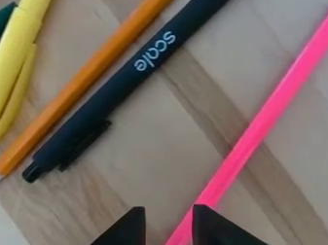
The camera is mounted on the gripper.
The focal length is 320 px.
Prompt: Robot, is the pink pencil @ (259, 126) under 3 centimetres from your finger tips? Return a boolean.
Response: false

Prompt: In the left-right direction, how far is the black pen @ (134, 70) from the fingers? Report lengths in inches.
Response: left: 0.5 inches

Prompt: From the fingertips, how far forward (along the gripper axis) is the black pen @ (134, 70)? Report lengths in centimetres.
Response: about 2.9 centimetres

